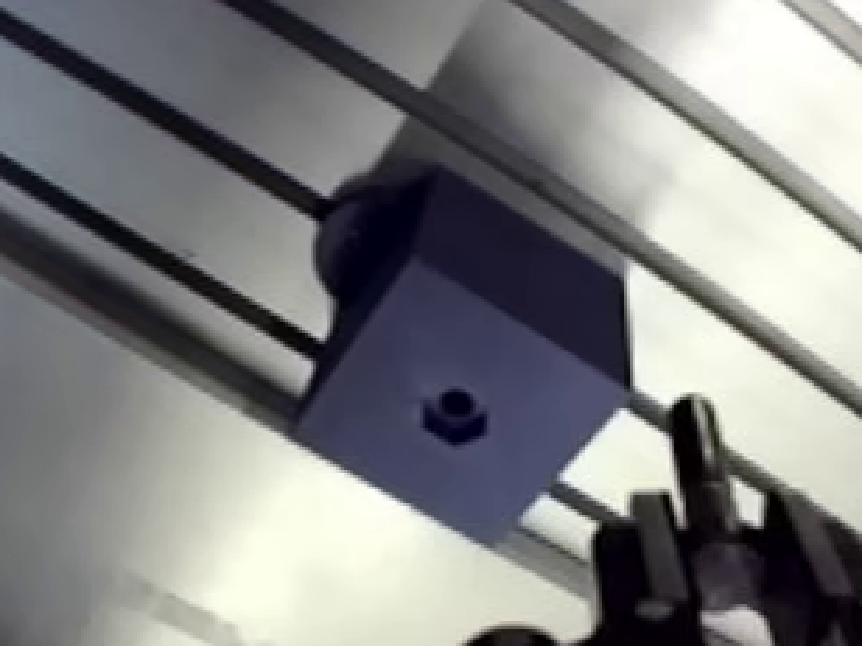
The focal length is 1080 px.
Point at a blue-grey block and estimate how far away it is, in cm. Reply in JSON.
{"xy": [474, 373], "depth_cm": 30.3}
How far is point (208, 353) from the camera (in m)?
0.388
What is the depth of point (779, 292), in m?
0.361
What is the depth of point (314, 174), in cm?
34.3
